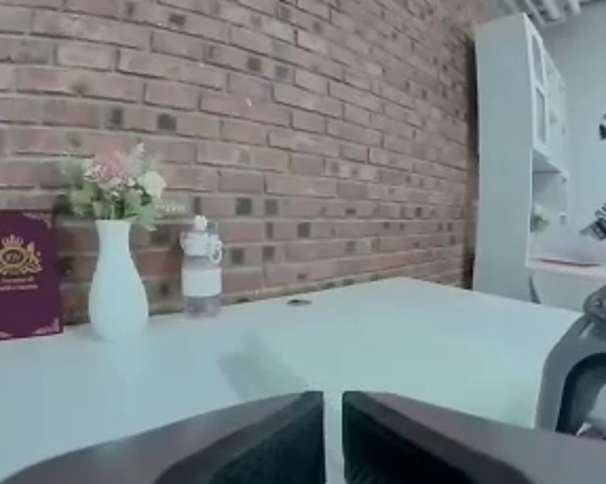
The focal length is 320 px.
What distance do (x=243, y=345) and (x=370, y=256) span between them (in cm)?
62.4

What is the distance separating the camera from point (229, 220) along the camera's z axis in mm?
743

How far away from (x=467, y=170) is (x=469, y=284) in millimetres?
589

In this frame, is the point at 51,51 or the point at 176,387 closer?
the point at 176,387

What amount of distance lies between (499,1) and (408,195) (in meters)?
1.857

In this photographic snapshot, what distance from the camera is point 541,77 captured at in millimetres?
1219

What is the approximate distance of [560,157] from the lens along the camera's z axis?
154.9 centimetres

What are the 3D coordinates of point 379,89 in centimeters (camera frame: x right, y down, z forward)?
(25.4, -52.0, 100.0)

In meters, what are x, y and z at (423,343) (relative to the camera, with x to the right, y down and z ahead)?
(0.212, 0.182, 0.529)

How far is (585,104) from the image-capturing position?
170.8 cm

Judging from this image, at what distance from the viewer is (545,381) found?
175mm

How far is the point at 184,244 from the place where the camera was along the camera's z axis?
2.069 ft

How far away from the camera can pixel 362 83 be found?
0.949 meters

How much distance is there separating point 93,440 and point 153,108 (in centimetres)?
60.1

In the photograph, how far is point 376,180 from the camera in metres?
1.027

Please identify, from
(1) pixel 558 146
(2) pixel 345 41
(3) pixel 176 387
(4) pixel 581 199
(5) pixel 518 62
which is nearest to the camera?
(3) pixel 176 387

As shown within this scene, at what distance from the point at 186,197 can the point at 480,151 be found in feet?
4.255

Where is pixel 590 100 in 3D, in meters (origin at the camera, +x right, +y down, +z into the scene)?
(2.069, -1.036, 1.678)

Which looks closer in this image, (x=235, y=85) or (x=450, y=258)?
(x=235, y=85)

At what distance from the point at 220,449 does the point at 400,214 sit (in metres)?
1.125

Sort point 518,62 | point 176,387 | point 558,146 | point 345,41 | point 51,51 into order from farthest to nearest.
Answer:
1. point 558,146
2. point 518,62
3. point 345,41
4. point 51,51
5. point 176,387

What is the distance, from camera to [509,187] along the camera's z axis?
4.026ft

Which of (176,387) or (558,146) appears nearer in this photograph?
(176,387)
